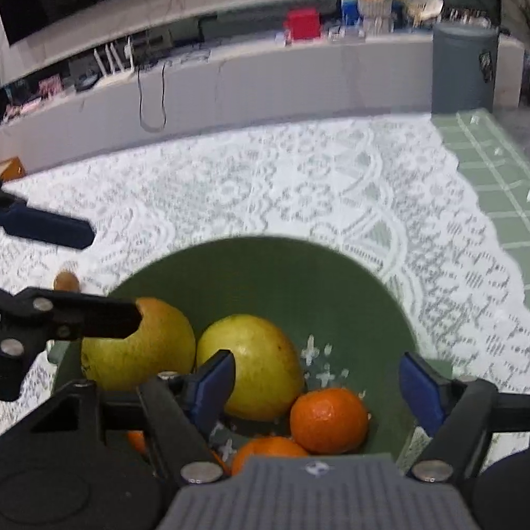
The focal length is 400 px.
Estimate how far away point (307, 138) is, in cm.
51.5
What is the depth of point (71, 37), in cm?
141.4
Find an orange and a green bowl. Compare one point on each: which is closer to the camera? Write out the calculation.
Orange: pixel (328, 420), depth ≈ 19.4 cm
Green bowl: pixel (305, 287), depth ≈ 25.0 cm
Compare the depths: 19.4 < 25.0
Closer to the camera: orange
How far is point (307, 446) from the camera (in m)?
0.194
